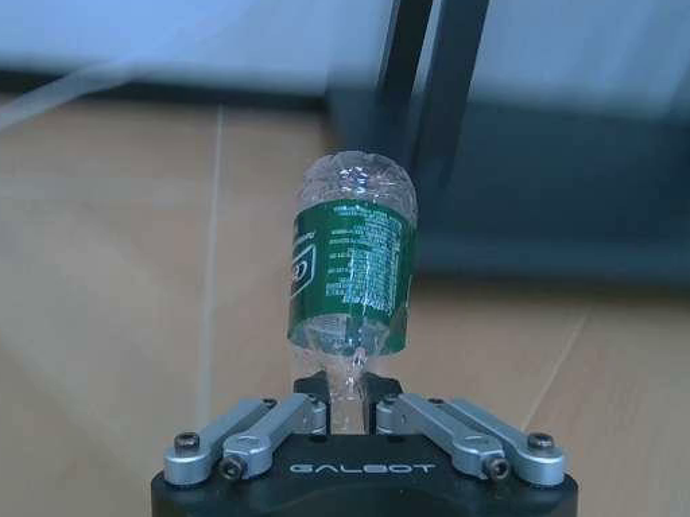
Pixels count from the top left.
Would you say the spot at (630, 202) or the spot at (206, 63) is farther from the camera?

The spot at (206, 63).

Give the depth of the spot at (646, 387) relative to the camera. In cm, please.

49.9 cm.

How far apart, point to point, are the spot at (92, 502) and the spot at (630, 202)? In cm, please.

60.7 cm.

How far are the spot at (605, 434) and the spot at (206, 63) from each other? In cm, please.

68.7 cm.

Out of the spot at (92, 502) and the spot at (667, 478), which one is the farther away?

The spot at (667, 478).

What's the range from the camera to the spot at (563, 178)? In cm, please.

63.8 cm.

